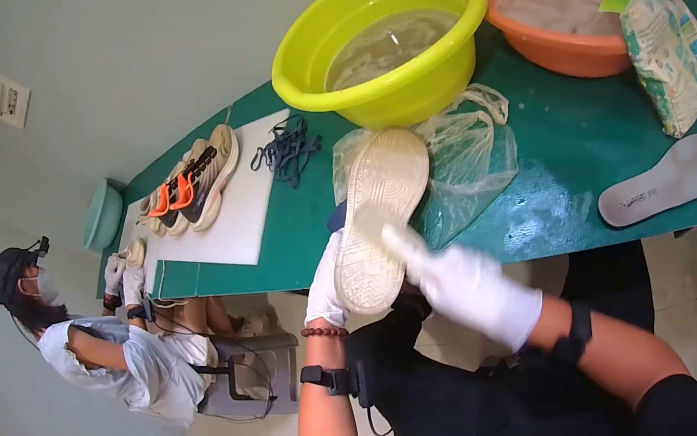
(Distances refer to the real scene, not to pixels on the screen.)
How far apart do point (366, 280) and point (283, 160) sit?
37.3 centimetres

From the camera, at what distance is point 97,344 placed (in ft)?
2.21

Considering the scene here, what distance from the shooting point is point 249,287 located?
621 mm

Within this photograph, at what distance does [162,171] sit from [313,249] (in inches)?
35.36

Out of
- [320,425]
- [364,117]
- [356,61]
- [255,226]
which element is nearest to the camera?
[320,425]

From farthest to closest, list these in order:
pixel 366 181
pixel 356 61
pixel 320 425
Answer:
pixel 356 61, pixel 366 181, pixel 320 425

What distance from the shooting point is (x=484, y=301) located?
0.965 feet

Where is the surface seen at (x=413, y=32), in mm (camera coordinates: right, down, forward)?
(121, -366, 542)

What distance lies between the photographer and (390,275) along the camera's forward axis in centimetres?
39.0

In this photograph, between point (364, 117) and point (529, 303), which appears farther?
point (364, 117)

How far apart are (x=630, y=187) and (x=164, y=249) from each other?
3.569 ft

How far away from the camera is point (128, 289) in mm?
820

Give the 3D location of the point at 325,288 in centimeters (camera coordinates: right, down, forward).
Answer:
(-3.2, 9.5, 42.4)

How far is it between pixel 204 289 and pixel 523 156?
0.71m

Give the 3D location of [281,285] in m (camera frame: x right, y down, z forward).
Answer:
(-0.125, 0.124, 0.576)

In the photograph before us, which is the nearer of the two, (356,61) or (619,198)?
(619,198)

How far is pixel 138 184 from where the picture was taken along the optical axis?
1.15m

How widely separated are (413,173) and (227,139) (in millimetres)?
517

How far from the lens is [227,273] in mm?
663

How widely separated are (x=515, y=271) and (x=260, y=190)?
0.84m

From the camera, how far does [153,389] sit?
721 millimetres

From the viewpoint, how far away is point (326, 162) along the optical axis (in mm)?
608

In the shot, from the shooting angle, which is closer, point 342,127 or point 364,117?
point 364,117
